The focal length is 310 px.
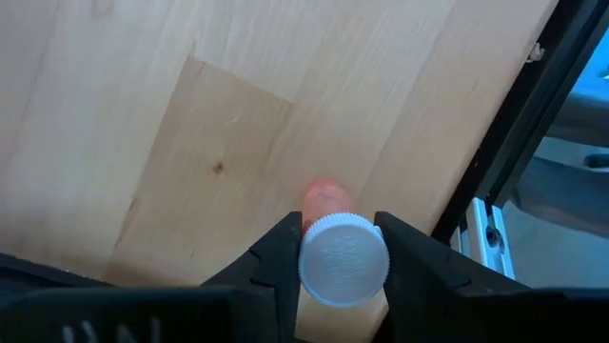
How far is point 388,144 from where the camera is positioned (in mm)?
129

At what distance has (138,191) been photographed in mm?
122

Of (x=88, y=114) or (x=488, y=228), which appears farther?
(x=488, y=228)

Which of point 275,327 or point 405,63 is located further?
point 405,63

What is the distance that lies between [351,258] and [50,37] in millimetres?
124

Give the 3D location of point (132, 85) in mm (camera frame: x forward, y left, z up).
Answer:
(112, 64, 33)

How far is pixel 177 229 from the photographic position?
128mm

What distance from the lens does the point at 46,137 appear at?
0.11m

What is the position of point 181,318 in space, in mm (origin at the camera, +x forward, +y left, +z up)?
(36, 15, -17)

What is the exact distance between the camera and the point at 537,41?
0.13m

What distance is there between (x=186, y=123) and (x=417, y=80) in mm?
93

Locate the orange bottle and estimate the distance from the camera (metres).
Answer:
[340, 256], 0.078 metres

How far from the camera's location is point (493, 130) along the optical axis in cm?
13.6

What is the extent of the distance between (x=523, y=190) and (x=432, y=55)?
0.08m

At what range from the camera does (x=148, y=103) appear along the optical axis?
0.11 m

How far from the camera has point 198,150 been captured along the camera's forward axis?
12.1 cm

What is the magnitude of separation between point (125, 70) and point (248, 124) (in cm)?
4.8
